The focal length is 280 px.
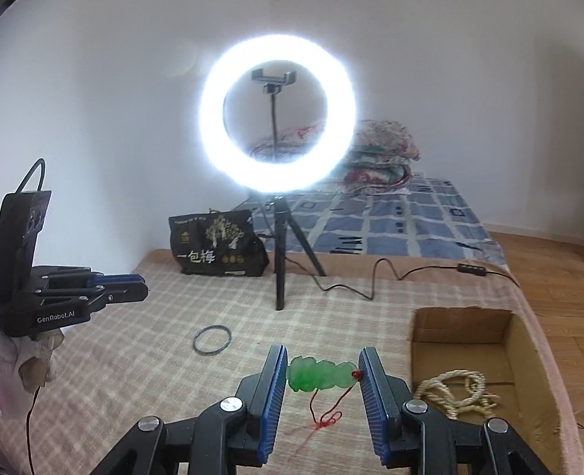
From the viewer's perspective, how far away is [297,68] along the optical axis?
0.359 m

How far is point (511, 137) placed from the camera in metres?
1.174

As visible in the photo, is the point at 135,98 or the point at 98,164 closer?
the point at 98,164

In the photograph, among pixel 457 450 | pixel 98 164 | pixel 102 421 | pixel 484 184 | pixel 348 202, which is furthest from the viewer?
pixel 484 184

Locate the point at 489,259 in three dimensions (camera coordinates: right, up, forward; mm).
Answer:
(498, -38, 577)

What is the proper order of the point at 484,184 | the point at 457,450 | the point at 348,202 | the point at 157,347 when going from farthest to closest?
the point at 484,184
the point at 348,202
the point at 157,347
the point at 457,450

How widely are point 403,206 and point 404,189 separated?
0.264m

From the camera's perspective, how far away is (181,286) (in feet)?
2.006

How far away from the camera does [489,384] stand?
256mm

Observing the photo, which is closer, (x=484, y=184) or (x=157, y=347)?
(x=157, y=347)

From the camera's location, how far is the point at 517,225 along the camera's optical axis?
134.4 centimetres

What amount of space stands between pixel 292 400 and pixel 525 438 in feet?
0.992

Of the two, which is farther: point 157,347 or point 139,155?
point 139,155

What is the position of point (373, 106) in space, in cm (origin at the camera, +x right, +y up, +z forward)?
(44.3, 77.1, 142.8)

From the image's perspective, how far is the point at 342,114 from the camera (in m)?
0.369

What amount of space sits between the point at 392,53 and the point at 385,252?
129.3 centimetres

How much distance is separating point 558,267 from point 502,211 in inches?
20.13

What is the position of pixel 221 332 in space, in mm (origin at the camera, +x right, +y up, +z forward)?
(-124, -160, 448)

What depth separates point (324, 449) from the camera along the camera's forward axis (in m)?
0.237

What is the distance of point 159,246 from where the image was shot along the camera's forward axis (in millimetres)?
828

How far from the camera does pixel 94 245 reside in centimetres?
59.2

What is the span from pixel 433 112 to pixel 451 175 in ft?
1.272

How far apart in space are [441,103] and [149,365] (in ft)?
5.582
